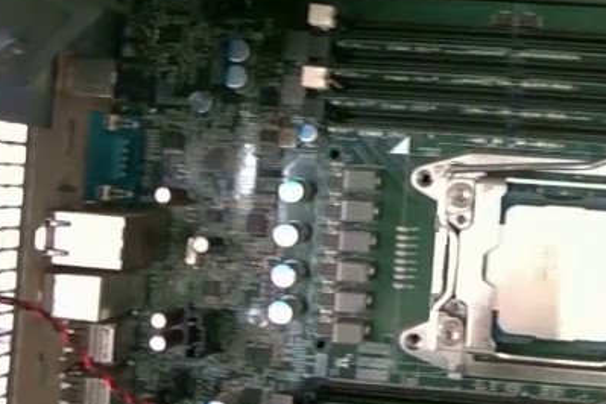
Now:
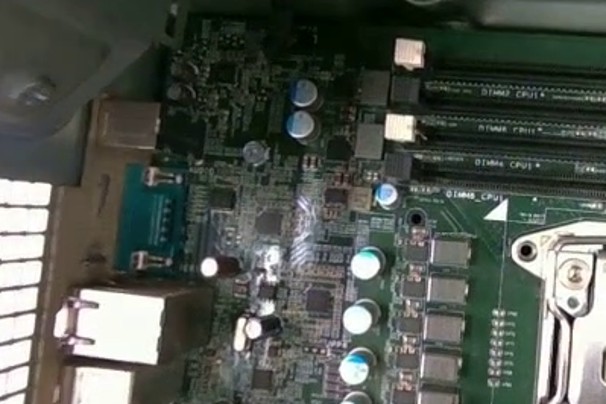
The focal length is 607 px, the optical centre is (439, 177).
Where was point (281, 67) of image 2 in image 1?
[220, 29]
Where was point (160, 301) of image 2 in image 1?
[121, 220]
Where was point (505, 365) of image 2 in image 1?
[408, 271]
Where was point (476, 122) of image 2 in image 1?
[382, 73]
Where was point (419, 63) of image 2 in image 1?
[331, 24]
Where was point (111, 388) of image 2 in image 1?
[84, 290]
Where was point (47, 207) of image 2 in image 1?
[25, 144]
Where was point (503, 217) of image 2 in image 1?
[405, 151]
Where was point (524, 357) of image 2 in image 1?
[423, 264]
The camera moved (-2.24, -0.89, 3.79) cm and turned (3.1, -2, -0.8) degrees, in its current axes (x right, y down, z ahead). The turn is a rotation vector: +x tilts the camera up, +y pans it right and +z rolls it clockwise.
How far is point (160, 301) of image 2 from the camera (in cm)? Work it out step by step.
Same point in image 1: (121, 220)
Lens distortion: small
Without the rotation = (121, 220) rotated by (-3.1, 2, 0.8) degrees = (145, 248)
Disparity in y = 248 - 301 = -53 px
Pixels from centre = 248 - 177 = 71 px
Depth = (focal length * move down - pixels from centre * move ahead) / disparity = (607 * (-0.89) - 71 * 3.79) / (-53) = (-540.23 - 269.09) / (-53) = -809.32 / (-53) = 15.3 cm
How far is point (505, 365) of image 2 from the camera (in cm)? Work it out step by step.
Same point in image 1: (408, 271)
Lens distortion: small
Without the rotation = (408, 271) rotated by (-3.1, 2, 0.8) degrees = (427, 305)
Disparity in x = 427 - 505 = -78 px
Pixels from centre = 427 - 439 = -12 px
Depth = (focal length * move right - pixels from centre * move ahead) / disparity = (607 * (-2.24) - (-12) * 3.79) / (-78) = (-1359.68 - (-45.48)) / (-78) = -1314.2 / (-78) = 16.8 cm
